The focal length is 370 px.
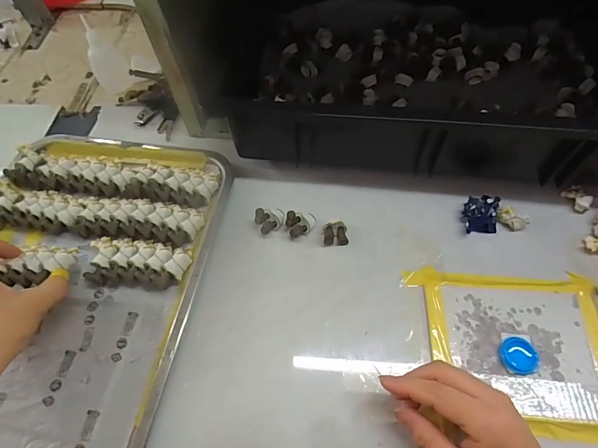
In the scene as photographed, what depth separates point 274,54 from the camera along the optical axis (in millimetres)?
502

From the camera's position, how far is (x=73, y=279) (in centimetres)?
37.0

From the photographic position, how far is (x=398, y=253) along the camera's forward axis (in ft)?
1.23

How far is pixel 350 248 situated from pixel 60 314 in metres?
0.29

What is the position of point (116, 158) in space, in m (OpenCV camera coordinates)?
(-0.217, -0.078, 0.441)

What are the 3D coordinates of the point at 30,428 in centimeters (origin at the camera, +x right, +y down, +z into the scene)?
(-21.9, 16.7, 30.2)

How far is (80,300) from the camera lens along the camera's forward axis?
14.18 inches

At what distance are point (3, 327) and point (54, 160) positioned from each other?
219 mm

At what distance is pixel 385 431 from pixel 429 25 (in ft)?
1.63

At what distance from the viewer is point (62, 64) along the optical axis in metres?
0.58

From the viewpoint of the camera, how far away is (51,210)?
15.40 inches

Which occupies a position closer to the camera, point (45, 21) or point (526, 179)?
point (526, 179)

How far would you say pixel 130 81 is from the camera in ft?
1.75

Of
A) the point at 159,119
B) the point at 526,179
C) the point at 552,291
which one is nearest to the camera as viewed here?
the point at 552,291

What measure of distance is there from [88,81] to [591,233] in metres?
0.67

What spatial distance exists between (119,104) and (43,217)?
20.3 cm

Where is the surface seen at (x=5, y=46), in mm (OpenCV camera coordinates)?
(-479, -289, 605)

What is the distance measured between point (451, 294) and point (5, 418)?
400 mm

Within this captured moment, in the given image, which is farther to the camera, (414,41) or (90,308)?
(414,41)

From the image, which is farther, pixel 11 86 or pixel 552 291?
pixel 11 86

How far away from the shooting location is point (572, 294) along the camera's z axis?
1.116 feet

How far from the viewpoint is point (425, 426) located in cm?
26.0

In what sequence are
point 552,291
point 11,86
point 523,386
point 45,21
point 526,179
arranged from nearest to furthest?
1. point 523,386
2. point 552,291
3. point 526,179
4. point 11,86
5. point 45,21
